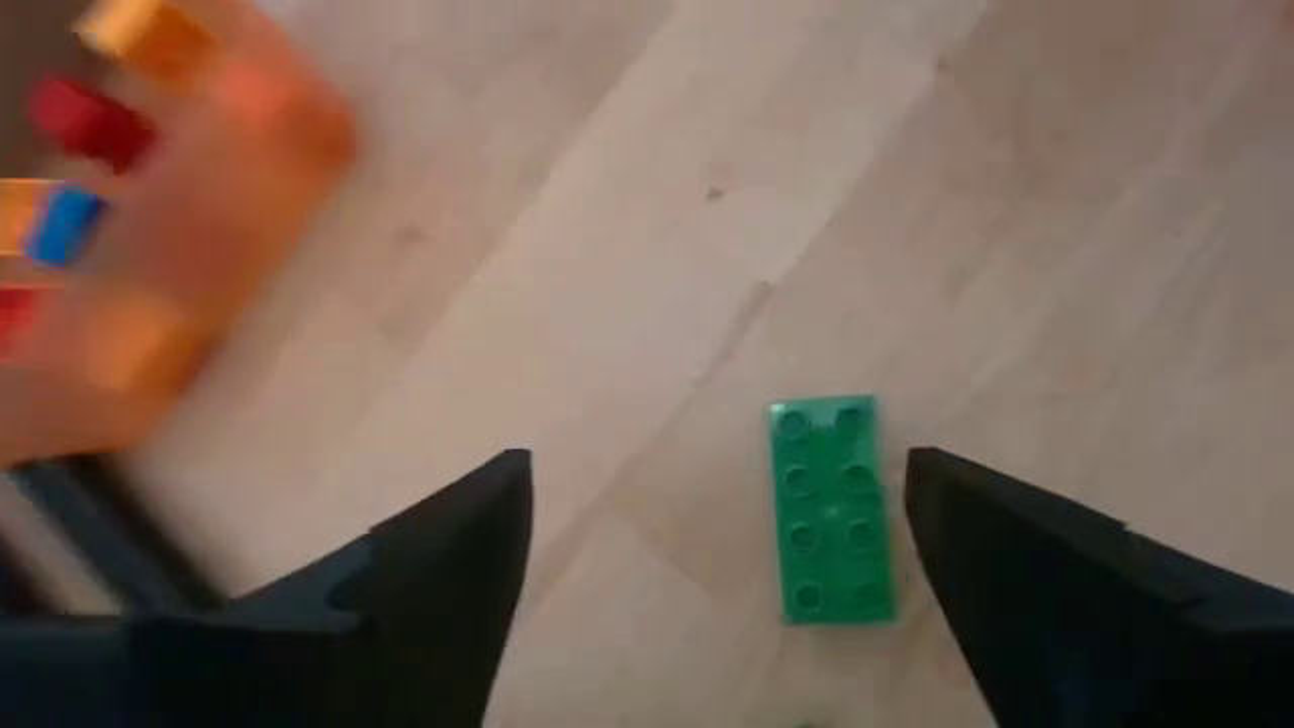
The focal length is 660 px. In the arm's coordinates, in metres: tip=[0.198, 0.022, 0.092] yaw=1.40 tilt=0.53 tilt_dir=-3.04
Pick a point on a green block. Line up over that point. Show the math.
Green block: pixel (829, 508)
Where the gripper would land: (735, 479)
Offset right in the image ≈ 0.027 m
Offset up in the image ≈ -0.008 m
Image right, in the arm's axes = (cos(yaw), sin(yaw)) = (cos(1.40), sin(1.40)) = (0.170, 0.985)
Image up, in the arm's axes = (-sin(yaw), cos(yaw)) = (-0.985, 0.170)
Move = offset right · image right + offset up · image up = 0.027 · (0.170, 0.985) + (-0.008) · (-0.985, 0.170) = (0.012, 0.025) m
Target = tip + move = (0.198, 0.022) + (0.012, 0.025) = (0.210, 0.047) m
Length of the move = √(0.012² + 0.025²) = 0.028 m
Lined up to begin with (within 0.02 m)? 0.028 ≥ 0.02, so no
